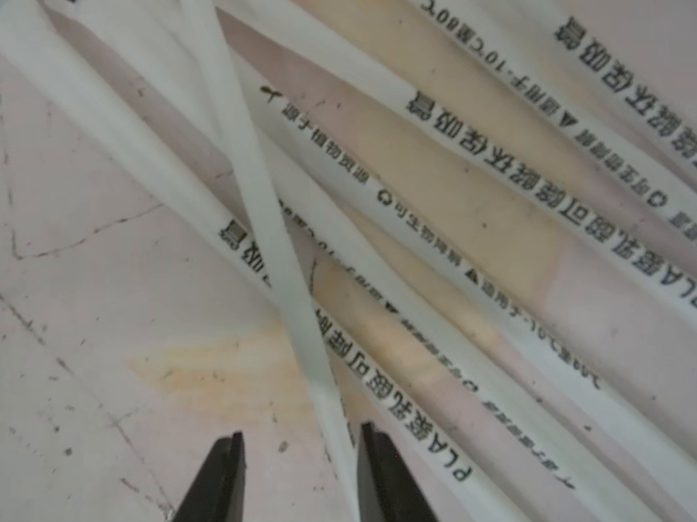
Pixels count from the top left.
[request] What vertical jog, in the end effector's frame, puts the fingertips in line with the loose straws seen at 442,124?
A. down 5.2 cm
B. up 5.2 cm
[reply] B
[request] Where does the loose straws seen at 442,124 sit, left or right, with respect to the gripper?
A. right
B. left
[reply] A
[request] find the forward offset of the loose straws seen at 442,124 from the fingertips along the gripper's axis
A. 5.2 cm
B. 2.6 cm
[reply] A
